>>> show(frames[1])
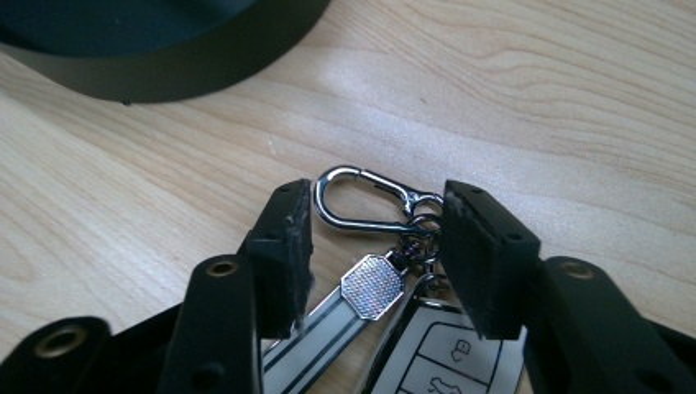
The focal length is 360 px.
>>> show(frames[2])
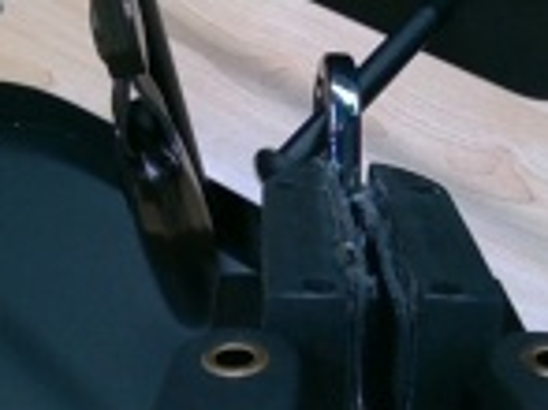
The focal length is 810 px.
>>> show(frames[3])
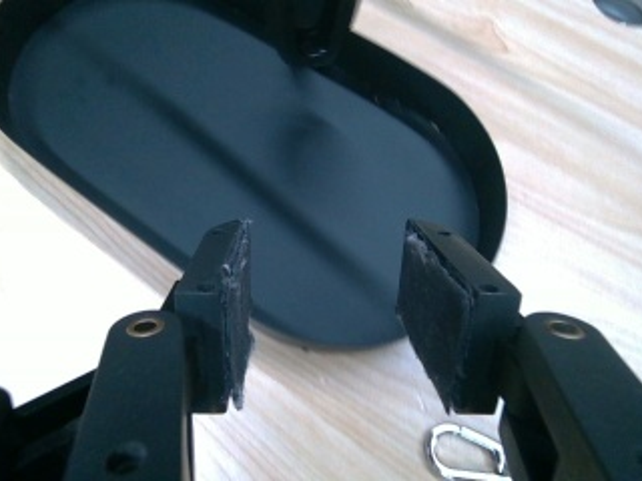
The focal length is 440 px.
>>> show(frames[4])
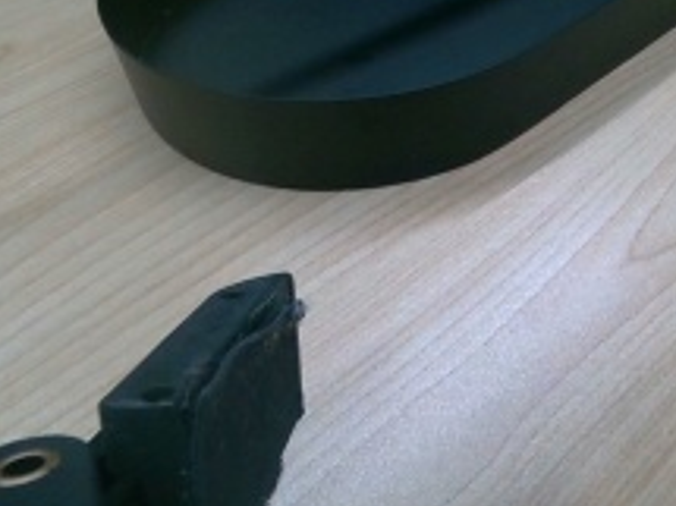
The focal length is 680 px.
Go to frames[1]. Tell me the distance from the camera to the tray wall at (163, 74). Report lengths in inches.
Measured from the camera, the tray wall at (163, 74) is 4.5 in away.
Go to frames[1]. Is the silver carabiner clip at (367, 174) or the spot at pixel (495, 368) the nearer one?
Between the silver carabiner clip at (367, 174) and the spot at pixel (495, 368), the one that comes first in depth is the spot at pixel (495, 368).
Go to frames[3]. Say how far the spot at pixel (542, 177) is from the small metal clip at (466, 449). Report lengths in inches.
The straight-line distance between the spot at pixel (542, 177) and the small metal clip at (466, 449) is 5.9 in.
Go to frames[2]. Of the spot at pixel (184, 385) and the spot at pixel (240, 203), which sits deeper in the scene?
Of the two, the spot at pixel (184, 385) and the spot at pixel (240, 203), the farther is the spot at pixel (240, 203).
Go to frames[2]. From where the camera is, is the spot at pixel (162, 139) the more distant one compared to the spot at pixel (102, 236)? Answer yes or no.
No.
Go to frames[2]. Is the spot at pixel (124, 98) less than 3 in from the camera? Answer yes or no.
No.
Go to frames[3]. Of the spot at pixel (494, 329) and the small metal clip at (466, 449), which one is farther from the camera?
Of the two, the small metal clip at (466, 449) and the spot at pixel (494, 329), the farther is the small metal clip at (466, 449).
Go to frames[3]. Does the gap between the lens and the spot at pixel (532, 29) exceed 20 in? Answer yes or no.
No.
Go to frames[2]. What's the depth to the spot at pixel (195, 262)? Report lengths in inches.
Seen from the camera, the spot at pixel (195, 262) lies at a depth of 7.2 in.
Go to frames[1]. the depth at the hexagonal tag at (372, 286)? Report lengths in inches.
The scene depth at the hexagonal tag at (372, 286) is 4.3 in.
